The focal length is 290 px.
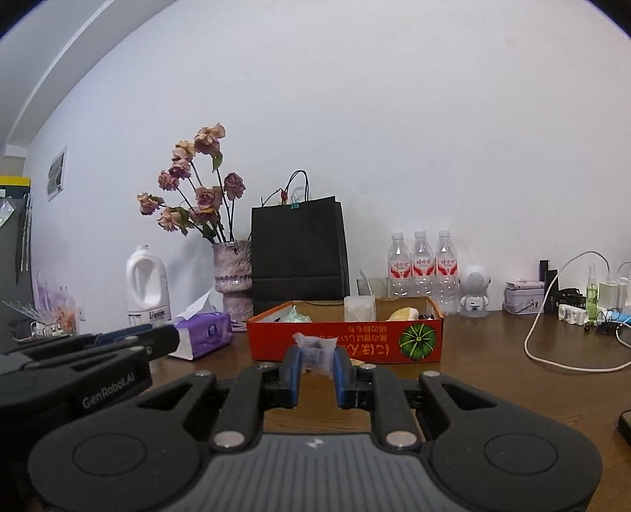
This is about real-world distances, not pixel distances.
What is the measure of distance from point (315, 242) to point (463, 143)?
511mm

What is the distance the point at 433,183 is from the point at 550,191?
37.1 centimetres

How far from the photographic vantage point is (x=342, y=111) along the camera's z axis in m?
0.778

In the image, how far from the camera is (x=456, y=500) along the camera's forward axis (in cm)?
3.6

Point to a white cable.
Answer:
(554,363)

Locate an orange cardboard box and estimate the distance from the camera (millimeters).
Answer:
[375,343], 438 millimeters

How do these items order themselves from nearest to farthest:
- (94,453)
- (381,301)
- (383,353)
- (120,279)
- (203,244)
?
(94,453) → (383,353) → (381,301) → (203,244) → (120,279)

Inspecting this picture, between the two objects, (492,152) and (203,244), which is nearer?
(492,152)

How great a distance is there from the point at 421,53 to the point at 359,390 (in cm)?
101.2

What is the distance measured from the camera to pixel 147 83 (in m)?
1.021

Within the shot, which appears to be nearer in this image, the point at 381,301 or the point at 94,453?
the point at 94,453

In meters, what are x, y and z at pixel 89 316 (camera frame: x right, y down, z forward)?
(-1.331, 0.187, 1.325)

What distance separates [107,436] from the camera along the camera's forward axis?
46mm

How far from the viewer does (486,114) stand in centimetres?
64.4

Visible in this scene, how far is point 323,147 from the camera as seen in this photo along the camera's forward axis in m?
0.810

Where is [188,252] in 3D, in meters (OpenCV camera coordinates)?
(-0.480, -0.118, 1.015)

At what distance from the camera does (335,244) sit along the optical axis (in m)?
0.721

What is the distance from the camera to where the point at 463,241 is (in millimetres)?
721

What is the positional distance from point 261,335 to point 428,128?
70.7cm

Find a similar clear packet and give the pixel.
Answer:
(316, 349)
